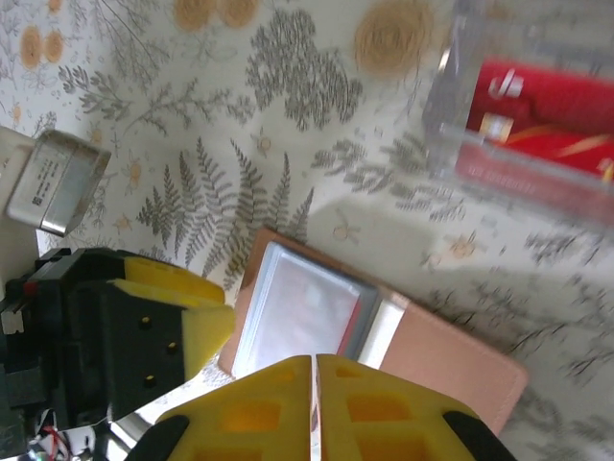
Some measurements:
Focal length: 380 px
Quick one: depth of the surface at (299, 99)?
a. 21.7 centimeters
b. 15.0 centimeters
c. 10.4 centimeters
a.
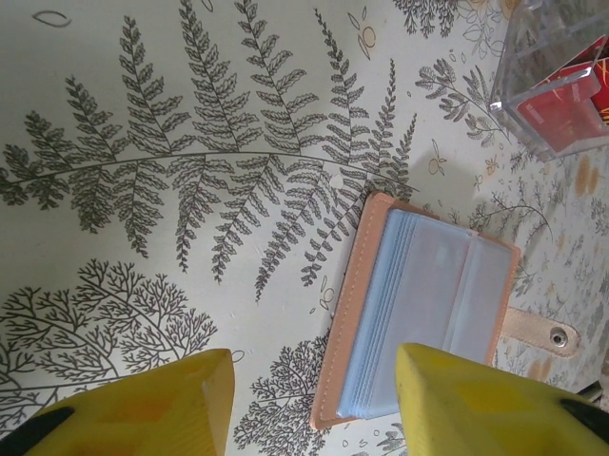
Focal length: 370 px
Quick one: depth of the surface at (471, 142)?
a. 9.5 centimeters
b. 14.1 centimeters
c. 20.9 centimeters
d. 6.4 centimeters
c.
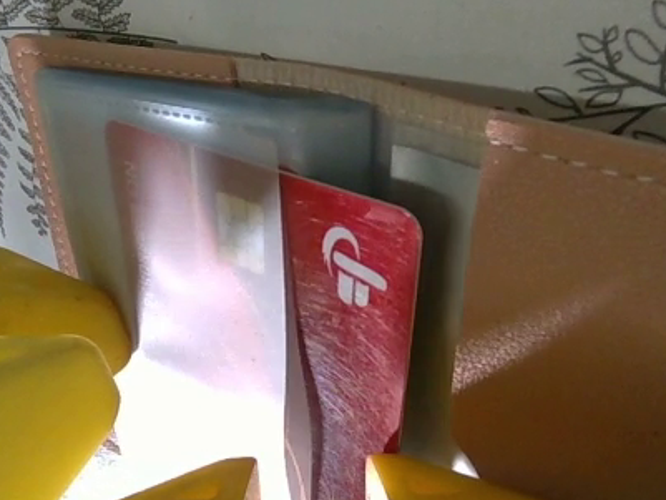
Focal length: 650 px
Quick one: depth of the surface at (570, 145)?
a. 13.6 centimeters
b. 6.2 centimeters
b.
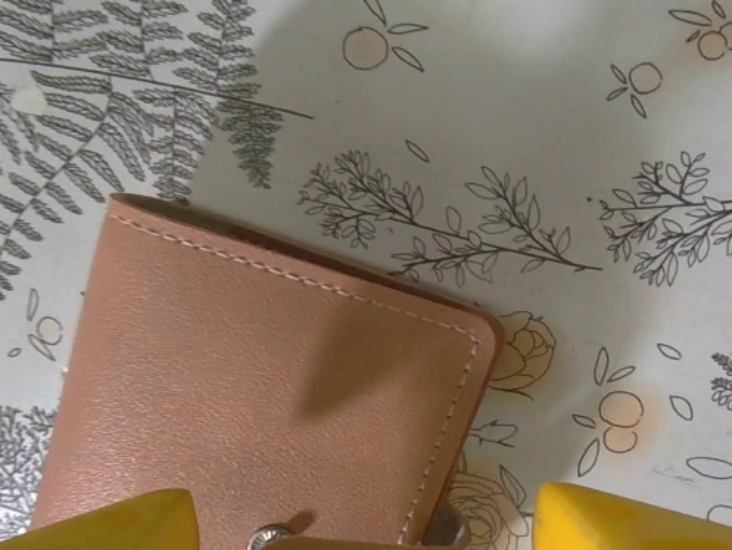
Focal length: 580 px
Quick one: depth of the surface at (451, 92)?
a. 11.0 centimeters
b. 16.6 centimeters
a.
